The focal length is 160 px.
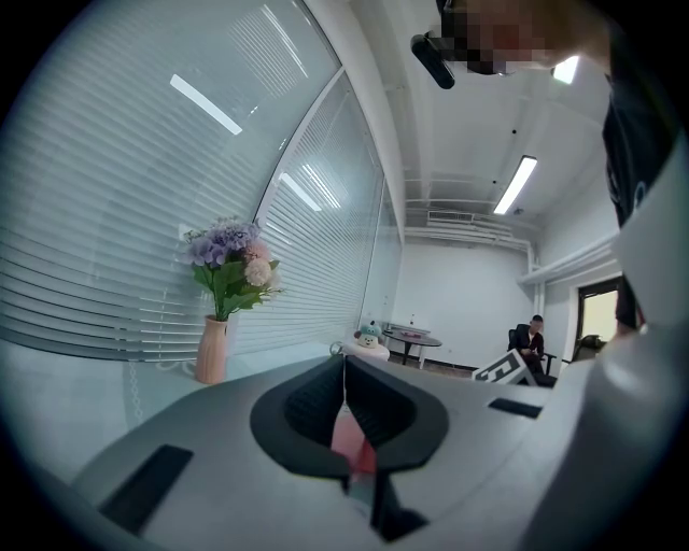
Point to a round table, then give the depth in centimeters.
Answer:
[411, 341], 177.2 centimeters

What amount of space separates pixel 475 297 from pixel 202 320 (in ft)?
12.823

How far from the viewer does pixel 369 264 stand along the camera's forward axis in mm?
1417

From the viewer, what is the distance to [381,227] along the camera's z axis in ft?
5.431

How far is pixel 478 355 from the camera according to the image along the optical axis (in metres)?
2.504

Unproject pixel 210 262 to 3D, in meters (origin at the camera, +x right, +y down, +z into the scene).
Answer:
(-0.213, -0.022, 0.217)

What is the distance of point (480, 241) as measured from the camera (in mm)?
2713

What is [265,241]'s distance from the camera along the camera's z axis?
0.459 metres

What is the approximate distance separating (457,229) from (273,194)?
349.4 centimetres

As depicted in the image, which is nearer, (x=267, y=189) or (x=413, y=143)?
(x=267, y=189)

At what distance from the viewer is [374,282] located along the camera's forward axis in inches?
64.03

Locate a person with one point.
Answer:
[531,338]

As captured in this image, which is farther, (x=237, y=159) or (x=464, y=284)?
(x=464, y=284)

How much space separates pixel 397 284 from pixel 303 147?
10.597ft

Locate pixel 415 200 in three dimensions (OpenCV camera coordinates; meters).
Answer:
(1.429, -1.513, 2.946)

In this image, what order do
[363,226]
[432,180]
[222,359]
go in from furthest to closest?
[432,180]
[363,226]
[222,359]

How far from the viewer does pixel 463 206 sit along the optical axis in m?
2.669

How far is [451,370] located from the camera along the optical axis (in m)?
2.645

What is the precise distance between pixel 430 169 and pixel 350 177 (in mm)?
2317
